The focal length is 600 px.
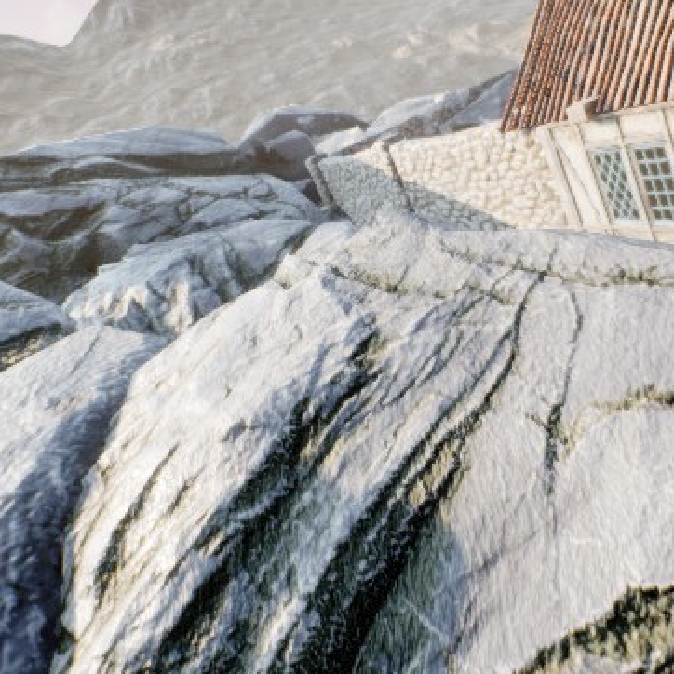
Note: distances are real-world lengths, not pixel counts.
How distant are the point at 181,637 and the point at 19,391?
13.7 feet

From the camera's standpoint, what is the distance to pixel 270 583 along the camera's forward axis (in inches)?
131

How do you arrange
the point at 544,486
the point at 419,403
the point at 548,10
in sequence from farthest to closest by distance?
the point at 548,10, the point at 419,403, the point at 544,486

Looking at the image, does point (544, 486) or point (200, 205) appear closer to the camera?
point (544, 486)

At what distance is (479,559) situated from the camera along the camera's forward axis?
2.99 metres

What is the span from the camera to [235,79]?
74.5m

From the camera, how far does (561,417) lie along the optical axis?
125 inches

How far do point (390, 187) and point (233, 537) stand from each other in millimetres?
14371

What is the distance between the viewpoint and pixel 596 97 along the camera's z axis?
26.7 ft

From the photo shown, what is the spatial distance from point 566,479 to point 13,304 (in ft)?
28.1

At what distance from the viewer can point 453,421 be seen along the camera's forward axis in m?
3.46

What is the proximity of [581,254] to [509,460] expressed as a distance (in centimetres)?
160

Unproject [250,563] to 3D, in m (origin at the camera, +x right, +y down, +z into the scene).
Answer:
(-0.44, 1.17, 3.42)

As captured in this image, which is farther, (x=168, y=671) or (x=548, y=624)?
(x=168, y=671)

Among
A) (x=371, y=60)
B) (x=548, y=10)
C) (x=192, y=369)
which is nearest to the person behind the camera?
(x=192, y=369)

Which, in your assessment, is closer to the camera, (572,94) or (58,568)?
(58,568)

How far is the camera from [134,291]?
11.6 m

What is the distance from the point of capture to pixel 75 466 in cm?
499

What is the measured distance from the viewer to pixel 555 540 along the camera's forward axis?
2809 millimetres

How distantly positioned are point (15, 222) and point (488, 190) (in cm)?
1232

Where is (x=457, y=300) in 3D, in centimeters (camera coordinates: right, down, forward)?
(85, -27, 412)

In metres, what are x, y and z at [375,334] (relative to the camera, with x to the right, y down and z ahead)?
(0.28, -0.04, 4.19)

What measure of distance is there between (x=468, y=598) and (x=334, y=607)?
0.65 meters
